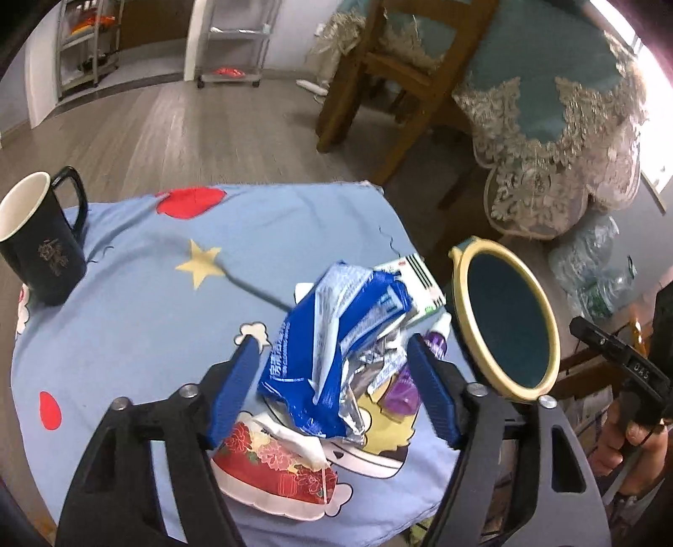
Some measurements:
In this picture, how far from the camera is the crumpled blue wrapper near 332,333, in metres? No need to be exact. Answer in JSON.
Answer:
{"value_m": 0.18}
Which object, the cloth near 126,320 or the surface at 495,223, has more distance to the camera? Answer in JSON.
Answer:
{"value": "surface at 495,223"}
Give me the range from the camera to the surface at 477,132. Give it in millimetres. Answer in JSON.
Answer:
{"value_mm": 402}
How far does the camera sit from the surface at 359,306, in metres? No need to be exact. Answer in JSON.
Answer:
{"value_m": 0.19}
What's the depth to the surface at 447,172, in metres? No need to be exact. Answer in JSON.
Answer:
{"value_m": 1.11}
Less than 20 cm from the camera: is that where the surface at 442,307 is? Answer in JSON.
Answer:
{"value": false}
